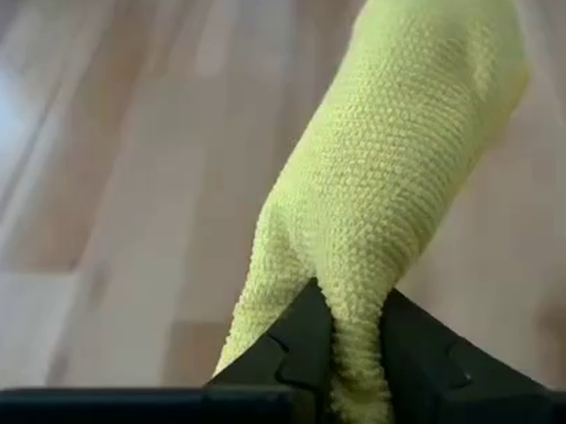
**How far does the camera sit from the spot at column 143, row 193? Use a full sentence.**
Looking through the camera, the spot at column 143, row 193 is about 200 mm away.

**Guess how far the spot at column 103, row 371 is from the lens. Use a full sentence.**
Measured from the camera, the spot at column 103, row 371 is 162 mm away.

**Which lies at the greater depth: the spot at column 364, row 287 or the spot at column 70, row 159? Use a full sentence.**
As for the spot at column 364, row 287 and the spot at column 70, row 159, the farther away is the spot at column 70, row 159.

